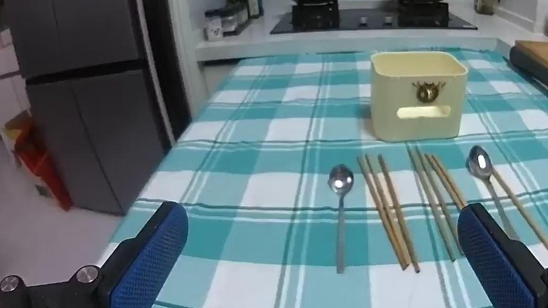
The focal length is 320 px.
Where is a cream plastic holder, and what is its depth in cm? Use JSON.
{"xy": [417, 91], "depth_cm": 48.0}
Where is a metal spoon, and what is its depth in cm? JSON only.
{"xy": [342, 181], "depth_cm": 42.1}
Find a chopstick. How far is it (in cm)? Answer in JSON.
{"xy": [394, 197], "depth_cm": 39.8}
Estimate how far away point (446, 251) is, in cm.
31.5
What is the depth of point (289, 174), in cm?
46.3
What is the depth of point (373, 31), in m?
1.00
